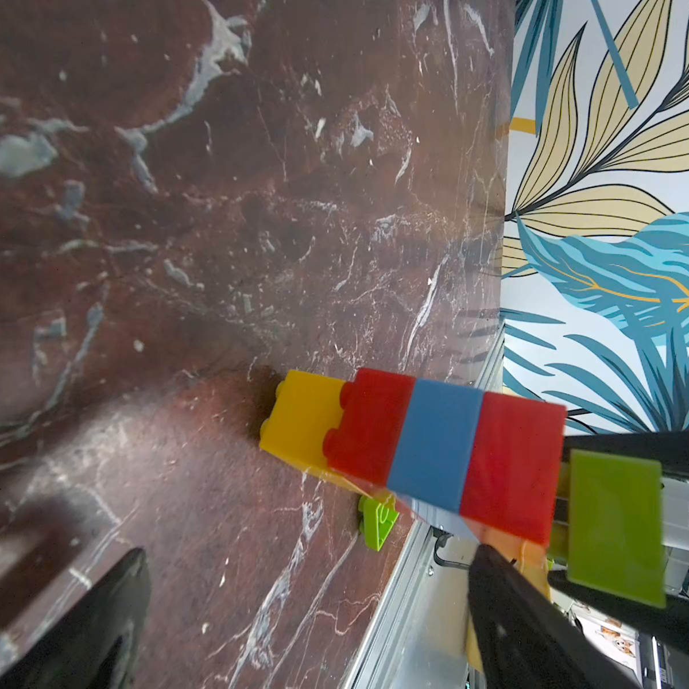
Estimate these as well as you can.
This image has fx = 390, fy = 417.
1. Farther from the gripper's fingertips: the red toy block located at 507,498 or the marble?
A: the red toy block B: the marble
B: the marble
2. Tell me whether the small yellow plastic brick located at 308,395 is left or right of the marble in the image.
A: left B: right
B: right
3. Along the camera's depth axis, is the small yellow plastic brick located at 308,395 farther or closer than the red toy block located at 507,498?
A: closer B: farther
B: farther
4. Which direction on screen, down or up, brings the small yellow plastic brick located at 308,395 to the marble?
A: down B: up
B: up
